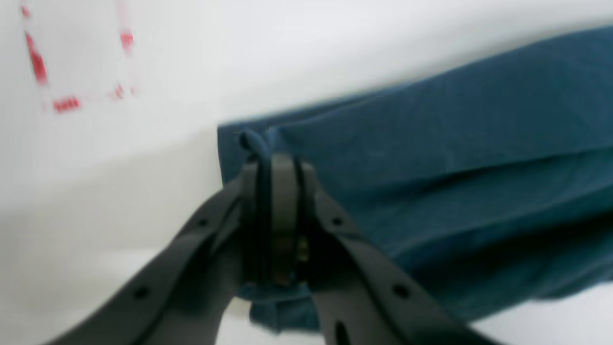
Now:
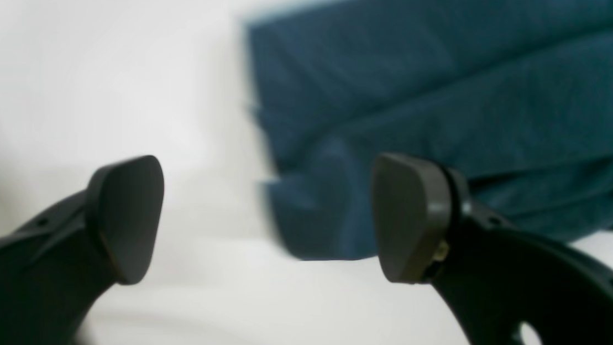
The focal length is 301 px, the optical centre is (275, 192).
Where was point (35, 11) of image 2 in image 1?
out of view
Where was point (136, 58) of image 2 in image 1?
[71, 167]
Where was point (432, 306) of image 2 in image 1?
out of view
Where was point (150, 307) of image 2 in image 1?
out of view
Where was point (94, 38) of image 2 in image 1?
[27, 141]
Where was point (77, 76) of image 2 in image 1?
[2, 174]
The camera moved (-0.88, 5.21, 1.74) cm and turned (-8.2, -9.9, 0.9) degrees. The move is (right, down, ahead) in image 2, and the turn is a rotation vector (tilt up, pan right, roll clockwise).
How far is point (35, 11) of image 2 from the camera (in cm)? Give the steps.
In image 1: out of view, so can't triangulate
Depth ≈ 26.2 cm
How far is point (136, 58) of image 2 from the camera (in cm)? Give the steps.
In image 1: (71, 167)
Lens distortion: small
Without the rotation = (71, 167) rotated by (8.2, 9.9, -0.9) degrees = (136, 130)
Parallax in y = 130 − 58 = 72 px
Pixels from centre = 130 − 192 = -62 px
Depth = (focal length × move down − pixels from centre × move ahead) ÷ parallax = (301 × 5.21 − (-62) × 1.74) ÷ 72 = (1568.21 − (-107.88)) ÷ 72 = 1676.09 ÷ 72 = 23.3 cm
